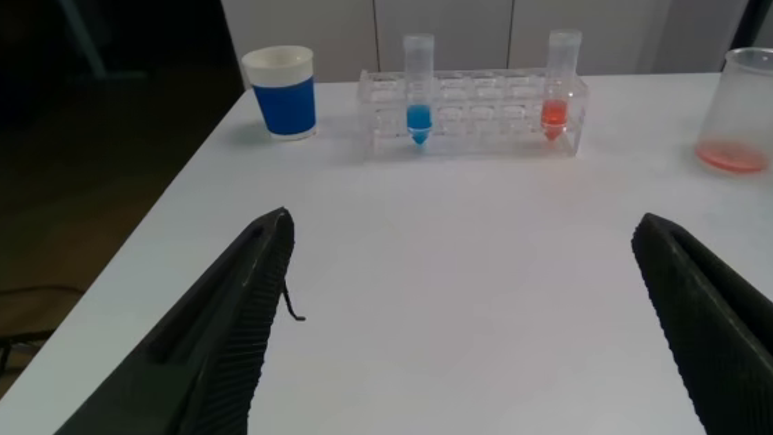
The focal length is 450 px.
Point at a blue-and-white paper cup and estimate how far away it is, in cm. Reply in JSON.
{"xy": [278, 65], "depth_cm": 47.4}
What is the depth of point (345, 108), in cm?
60.5
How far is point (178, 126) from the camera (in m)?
2.37
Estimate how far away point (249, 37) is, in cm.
122.2
